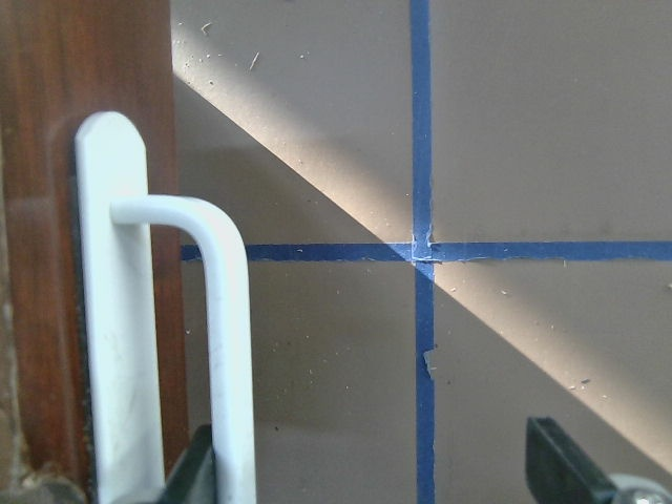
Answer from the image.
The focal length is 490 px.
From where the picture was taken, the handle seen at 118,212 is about one hundred twenty-four millimetres away.
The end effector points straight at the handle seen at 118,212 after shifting sixty-eight millimetres left and seventy-two millimetres up.
